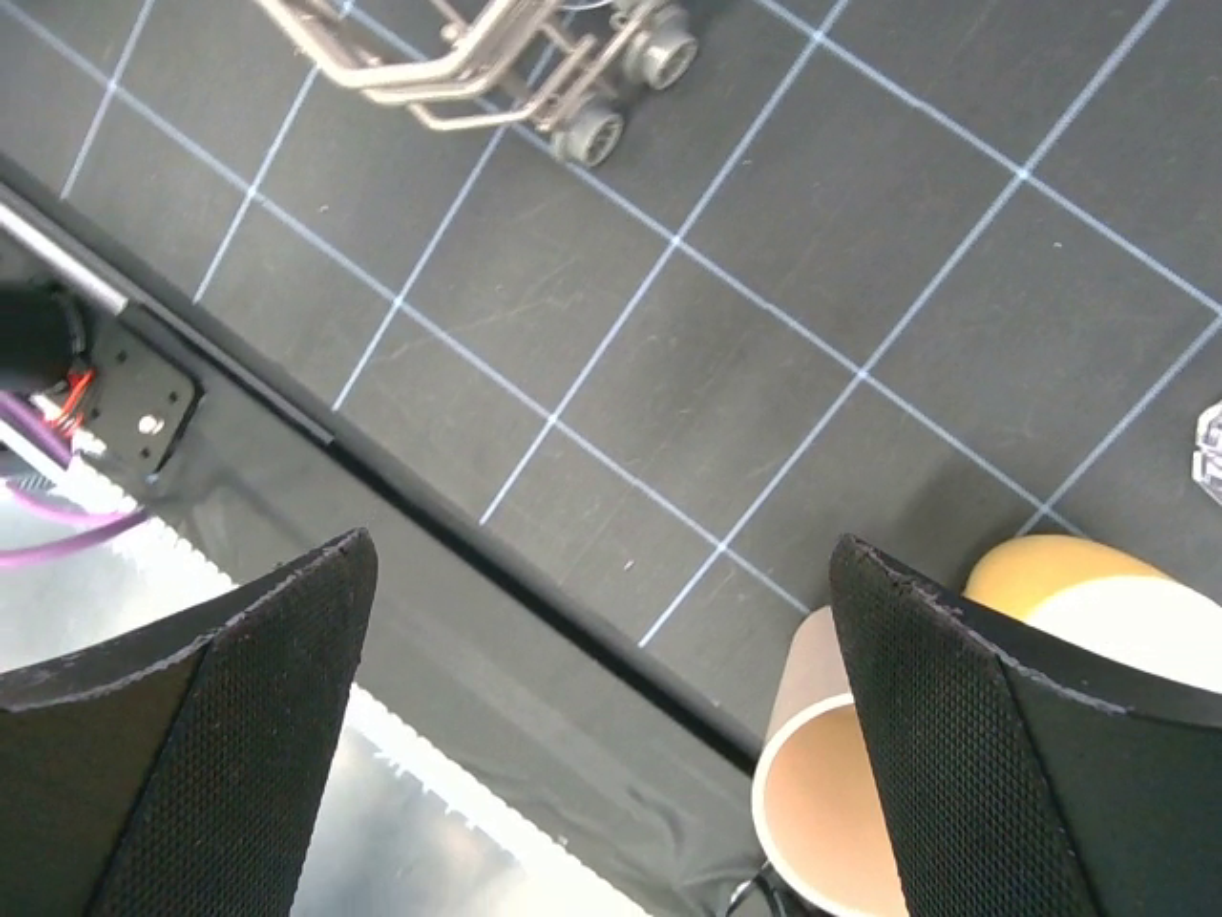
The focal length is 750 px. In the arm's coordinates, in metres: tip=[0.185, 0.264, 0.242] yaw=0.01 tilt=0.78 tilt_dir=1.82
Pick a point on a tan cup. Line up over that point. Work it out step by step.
Tan cup: pixel (816, 810)
Spot straight below the gripper: (713, 440)
Offset right in the image ≈ 0.053 m
Offset up in the image ≈ -0.138 m
Image right, in the arm's axes = (cos(yaw), sin(yaw)) = (cos(0.01), sin(0.01)) = (1.000, 0.010)
Image up, in the arm's axes = (-sin(yaw), cos(yaw)) = (-0.010, 1.000)
Move = offset right × image right + offset up × image up = 0.053 × (1.000, 0.010) + (-0.138) × (-0.010, 1.000) = (0.054, -0.137) m
Target = tip + move = (0.185, 0.264) + (0.054, -0.137) = (0.239, 0.127) m
Distance to move = √(0.054² + (-0.137)²) = 0.147 m
Lined up before moving (within 0.02 m)? 0.147 ≥ 0.02, so no
